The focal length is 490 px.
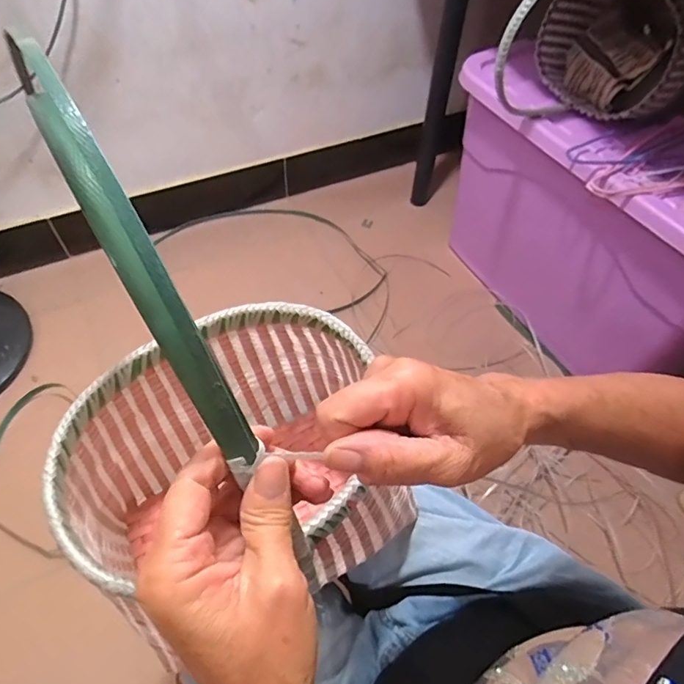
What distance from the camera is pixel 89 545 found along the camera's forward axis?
0.39 m

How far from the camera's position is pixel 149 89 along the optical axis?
1.00 m

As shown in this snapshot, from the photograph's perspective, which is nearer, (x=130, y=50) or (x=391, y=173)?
(x=130, y=50)

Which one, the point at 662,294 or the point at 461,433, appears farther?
the point at 662,294

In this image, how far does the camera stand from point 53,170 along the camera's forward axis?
3.542 ft

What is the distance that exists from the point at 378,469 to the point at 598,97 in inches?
37.01

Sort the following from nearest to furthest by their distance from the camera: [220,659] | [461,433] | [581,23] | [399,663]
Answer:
[220,659] < [461,433] < [399,663] < [581,23]

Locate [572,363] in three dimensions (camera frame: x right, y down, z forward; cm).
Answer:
(49.3, 4.8, 105.1)

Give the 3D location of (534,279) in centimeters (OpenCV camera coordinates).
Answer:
(41.8, -13.4, 107.6)

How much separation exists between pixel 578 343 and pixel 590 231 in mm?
255

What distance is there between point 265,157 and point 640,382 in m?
1.10

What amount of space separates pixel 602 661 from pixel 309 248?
1.11 m

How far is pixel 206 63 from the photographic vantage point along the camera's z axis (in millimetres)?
1015

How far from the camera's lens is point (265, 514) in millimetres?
216

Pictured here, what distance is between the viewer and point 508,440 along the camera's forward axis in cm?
24.6

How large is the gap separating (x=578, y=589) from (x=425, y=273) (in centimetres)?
90.0

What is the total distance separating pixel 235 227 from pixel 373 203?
419 mm

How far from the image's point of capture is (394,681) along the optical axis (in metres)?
0.39

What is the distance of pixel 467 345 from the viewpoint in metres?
1.08

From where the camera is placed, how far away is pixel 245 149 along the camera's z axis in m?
1.18

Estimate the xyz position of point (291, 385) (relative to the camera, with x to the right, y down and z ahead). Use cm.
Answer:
(-5.6, 4.8, 53.3)

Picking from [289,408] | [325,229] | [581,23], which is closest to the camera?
[289,408]

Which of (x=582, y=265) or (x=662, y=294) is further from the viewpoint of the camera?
(x=582, y=265)
